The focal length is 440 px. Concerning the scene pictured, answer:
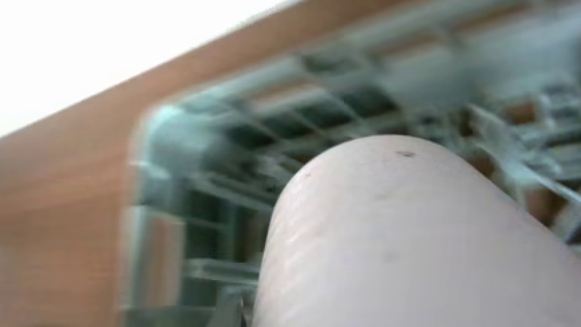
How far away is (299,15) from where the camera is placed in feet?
1.271

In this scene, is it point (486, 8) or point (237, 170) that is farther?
point (237, 170)

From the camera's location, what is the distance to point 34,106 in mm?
604

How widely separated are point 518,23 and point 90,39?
0.410 metres

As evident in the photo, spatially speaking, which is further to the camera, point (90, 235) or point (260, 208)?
point (90, 235)

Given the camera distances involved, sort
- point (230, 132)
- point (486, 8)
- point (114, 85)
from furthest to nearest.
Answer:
1. point (114, 85)
2. point (230, 132)
3. point (486, 8)

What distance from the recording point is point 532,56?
9.19 inches

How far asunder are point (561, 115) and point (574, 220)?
55 mm

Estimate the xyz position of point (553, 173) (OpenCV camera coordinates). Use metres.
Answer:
(0.133, 0.005, 0.232)

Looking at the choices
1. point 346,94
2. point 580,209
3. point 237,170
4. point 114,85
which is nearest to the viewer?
point 580,209

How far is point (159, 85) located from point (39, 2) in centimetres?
14.2

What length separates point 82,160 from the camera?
1.732 feet

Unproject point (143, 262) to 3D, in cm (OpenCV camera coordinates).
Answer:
(-9.3, 6.2, 26.9)

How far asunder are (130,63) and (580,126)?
44.3 centimetres

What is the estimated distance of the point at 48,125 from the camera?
607 millimetres

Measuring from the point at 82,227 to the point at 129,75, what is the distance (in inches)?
7.47

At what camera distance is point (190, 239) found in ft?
1.011

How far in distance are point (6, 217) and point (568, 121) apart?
2.251 feet

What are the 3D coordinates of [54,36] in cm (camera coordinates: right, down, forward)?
(-25.6, -13.7, 44.7)

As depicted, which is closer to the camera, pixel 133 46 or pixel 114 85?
pixel 133 46

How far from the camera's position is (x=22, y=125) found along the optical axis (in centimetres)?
66.5

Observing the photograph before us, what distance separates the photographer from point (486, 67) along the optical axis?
9.53 inches

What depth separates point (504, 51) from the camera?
231mm
